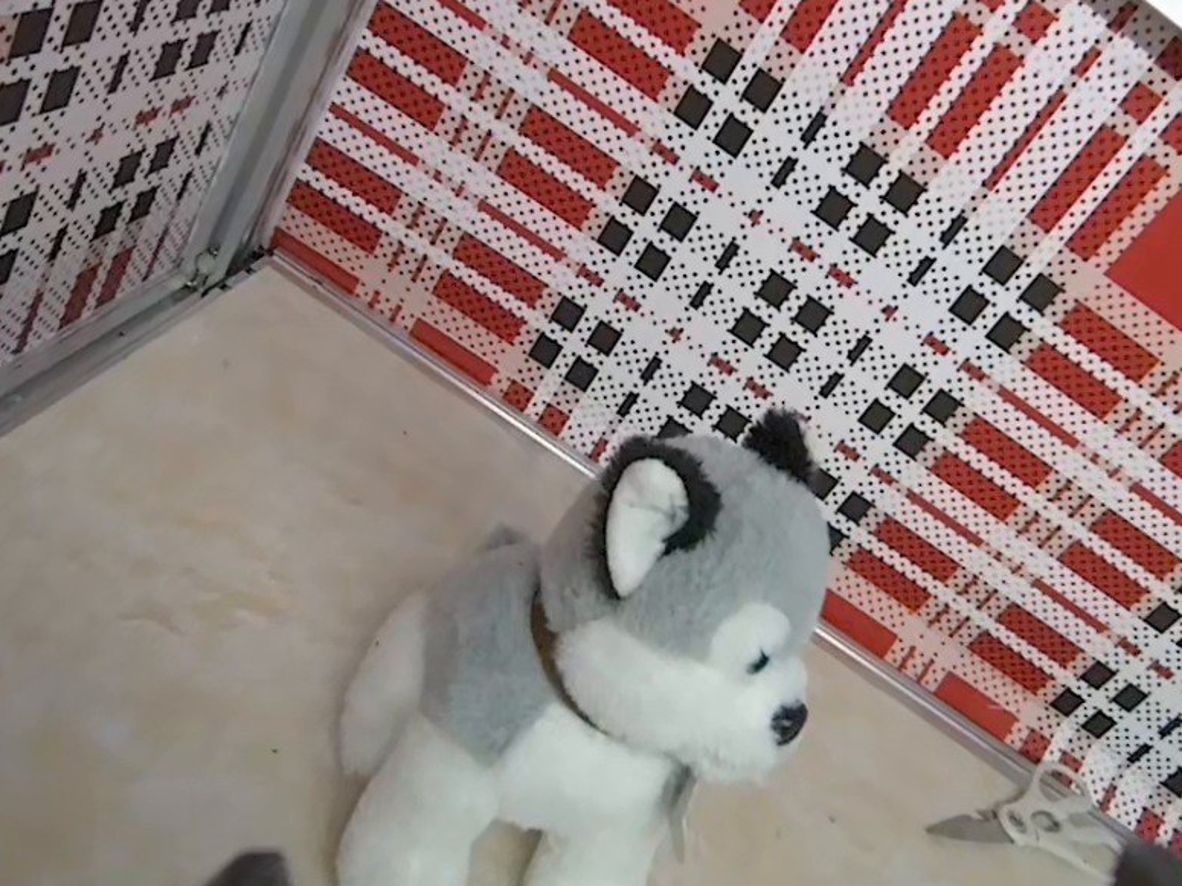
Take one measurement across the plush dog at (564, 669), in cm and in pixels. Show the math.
Actual size ≈ 12.8 cm
Edges: (450, 573), (694, 779)
Size in the image = √((694 − 450)² + (779 − 573)²) = 319 px
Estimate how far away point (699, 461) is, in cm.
37.6
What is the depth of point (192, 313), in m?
0.610
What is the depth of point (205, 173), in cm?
66.5
